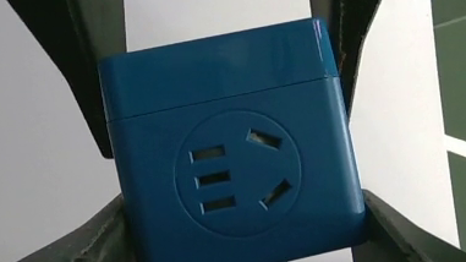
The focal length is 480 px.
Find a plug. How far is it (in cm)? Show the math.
Position in the image: (233, 159)
Endpoints: (119, 181), (347, 134)
Size in the image = sqrt((347 - 119)^2 + (181 - 134)^2) = 233 px
True size: about 5.6 cm
Depth = focal length * true size / size in the image = 480 * 5.6 / 233 = 11.5 cm
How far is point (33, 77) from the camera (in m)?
0.600
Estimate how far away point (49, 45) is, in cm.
12.8
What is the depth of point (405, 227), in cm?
10.6
